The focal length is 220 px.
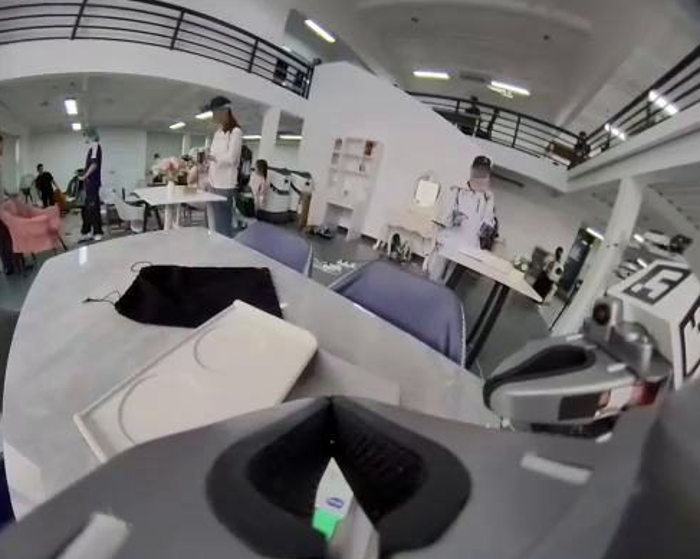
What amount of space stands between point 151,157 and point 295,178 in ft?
10.976

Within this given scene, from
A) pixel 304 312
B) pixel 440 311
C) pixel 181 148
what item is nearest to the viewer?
pixel 304 312

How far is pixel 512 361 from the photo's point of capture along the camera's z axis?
148 mm

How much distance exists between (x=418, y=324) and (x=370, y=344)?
0.189 metres

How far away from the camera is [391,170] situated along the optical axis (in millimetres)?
3500

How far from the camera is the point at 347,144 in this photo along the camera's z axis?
11.785 feet

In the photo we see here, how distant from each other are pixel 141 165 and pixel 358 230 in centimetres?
480.2

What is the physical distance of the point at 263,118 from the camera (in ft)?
10.920

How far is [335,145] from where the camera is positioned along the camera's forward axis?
12.023ft

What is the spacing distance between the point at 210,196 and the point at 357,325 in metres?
1.673

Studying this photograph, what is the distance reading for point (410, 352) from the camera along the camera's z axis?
1.351ft

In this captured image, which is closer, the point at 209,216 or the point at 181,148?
the point at 209,216

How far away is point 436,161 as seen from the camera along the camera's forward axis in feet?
10.609

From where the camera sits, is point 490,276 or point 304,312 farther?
point 490,276

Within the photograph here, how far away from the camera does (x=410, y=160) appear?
11.023ft

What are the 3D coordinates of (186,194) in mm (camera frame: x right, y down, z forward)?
(-1248, -688, 1362)

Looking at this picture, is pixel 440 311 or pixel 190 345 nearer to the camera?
pixel 190 345

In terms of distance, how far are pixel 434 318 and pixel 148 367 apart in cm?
56.0

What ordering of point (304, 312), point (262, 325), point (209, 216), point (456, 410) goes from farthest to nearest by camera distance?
point (209, 216)
point (304, 312)
point (456, 410)
point (262, 325)

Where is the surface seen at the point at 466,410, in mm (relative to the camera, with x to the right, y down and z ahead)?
(199, 213, 309)

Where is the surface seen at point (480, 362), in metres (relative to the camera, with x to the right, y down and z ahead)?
(1.084, 0.661, 1.594)

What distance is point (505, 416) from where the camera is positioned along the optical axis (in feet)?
0.401

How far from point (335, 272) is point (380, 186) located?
2.051 m
